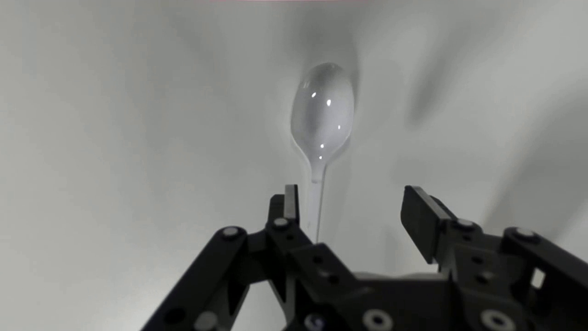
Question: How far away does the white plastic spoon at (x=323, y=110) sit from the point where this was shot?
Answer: 184 mm

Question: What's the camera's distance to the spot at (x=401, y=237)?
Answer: 214 mm

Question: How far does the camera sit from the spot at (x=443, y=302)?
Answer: 82 mm

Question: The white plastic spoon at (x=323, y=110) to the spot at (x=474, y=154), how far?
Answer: 104 mm

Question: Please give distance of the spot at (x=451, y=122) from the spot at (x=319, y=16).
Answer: 104 mm

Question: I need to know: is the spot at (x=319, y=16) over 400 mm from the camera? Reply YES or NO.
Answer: NO

